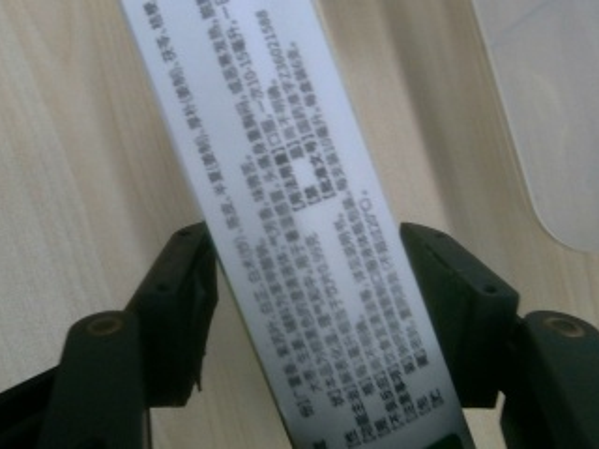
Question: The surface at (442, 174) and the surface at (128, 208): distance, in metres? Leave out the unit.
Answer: 0.122

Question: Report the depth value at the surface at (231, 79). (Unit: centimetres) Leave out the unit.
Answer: 6.0

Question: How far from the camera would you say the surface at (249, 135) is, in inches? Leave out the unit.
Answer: 2.4

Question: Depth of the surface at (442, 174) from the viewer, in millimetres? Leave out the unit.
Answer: 165

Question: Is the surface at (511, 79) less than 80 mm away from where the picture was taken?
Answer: No

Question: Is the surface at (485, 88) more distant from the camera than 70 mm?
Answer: Yes

